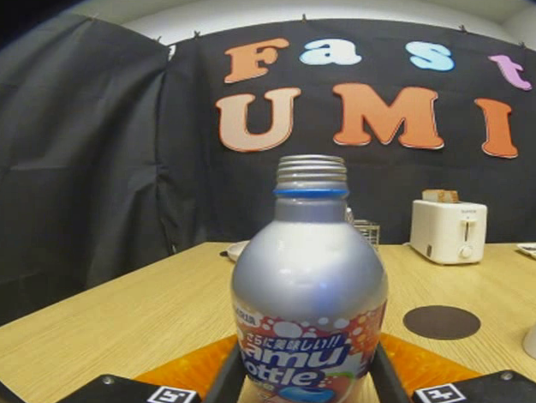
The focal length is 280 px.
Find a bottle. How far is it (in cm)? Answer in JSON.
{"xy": [309, 277], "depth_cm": 9.4}
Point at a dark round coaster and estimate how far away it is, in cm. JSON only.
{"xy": [434, 322], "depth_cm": 29.2}
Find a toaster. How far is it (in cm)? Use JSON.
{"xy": [446, 224], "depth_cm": 50.9}
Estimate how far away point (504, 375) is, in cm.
6.9
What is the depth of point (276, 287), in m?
0.095
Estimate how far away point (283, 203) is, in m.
0.107
